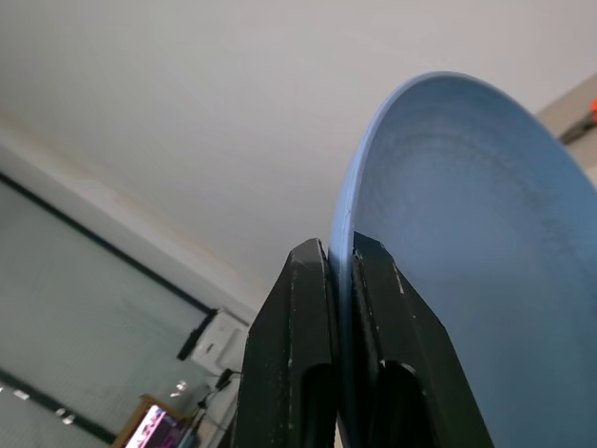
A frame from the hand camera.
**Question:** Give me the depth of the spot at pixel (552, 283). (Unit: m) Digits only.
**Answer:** 0.181

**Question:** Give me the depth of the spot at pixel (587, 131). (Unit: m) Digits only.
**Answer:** 0.481

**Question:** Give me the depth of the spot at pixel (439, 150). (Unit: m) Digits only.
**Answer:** 0.155

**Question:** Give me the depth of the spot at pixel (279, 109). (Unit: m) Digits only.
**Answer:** 0.854

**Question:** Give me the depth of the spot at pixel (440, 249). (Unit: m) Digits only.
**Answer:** 0.147

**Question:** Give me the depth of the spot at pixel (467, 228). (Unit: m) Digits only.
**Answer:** 0.157

